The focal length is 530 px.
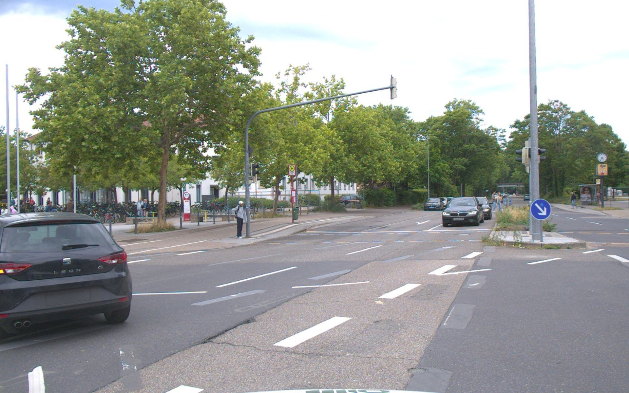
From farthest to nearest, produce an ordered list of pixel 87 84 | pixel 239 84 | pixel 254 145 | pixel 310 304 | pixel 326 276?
pixel 254 145 → pixel 87 84 → pixel 239 84 → pixel 326 276 → pixel 310 304

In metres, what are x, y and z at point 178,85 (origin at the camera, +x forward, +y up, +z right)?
(21.97, 4.25, -5.86)

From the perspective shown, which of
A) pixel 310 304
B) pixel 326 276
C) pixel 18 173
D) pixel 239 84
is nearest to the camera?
pixel 310 304

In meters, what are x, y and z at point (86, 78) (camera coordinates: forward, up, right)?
(23.76, 4.92, -10.49)

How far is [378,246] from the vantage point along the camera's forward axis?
1773 cm

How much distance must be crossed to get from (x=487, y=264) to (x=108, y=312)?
342 inches

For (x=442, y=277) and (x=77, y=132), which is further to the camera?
(x=77, y=132)

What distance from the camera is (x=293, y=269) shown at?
1221cm

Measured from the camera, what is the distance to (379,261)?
43.0 feet

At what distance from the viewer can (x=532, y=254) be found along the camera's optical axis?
13.8 meters

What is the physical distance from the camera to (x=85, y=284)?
586 centimetres

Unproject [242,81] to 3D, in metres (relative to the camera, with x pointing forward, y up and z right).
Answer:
(23.26, 4.68, -3.37)

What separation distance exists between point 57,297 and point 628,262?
1191 cm

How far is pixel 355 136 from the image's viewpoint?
1862 inches

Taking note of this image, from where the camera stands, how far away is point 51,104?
22.3 metres

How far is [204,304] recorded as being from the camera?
27.0 ft

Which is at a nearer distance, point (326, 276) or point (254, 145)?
point (326, 276)

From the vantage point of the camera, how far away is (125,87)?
83.2 ft

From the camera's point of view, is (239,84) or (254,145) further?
(254,145)

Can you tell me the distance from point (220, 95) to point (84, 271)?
20.0m

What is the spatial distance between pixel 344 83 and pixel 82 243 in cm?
4887

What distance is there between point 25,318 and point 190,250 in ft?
46.7

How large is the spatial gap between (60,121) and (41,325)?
2043 centimetres
